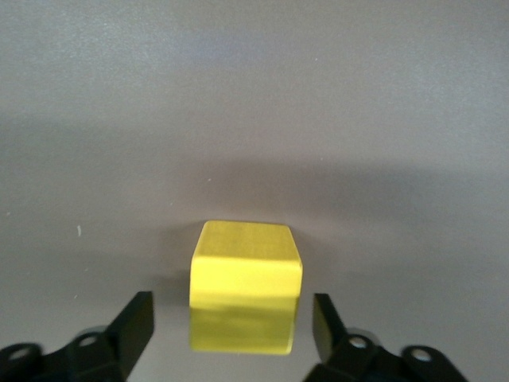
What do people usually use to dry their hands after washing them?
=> A towel
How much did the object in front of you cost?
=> I can't tell its price from the photo.
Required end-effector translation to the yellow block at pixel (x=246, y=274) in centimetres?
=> Right: 0.6 centimeters; up: 2.6 centimeters; back: 2.4 centimeters.
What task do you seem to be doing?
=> Probably picking up a yellow block
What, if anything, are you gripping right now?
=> Nothing, as far as I can see
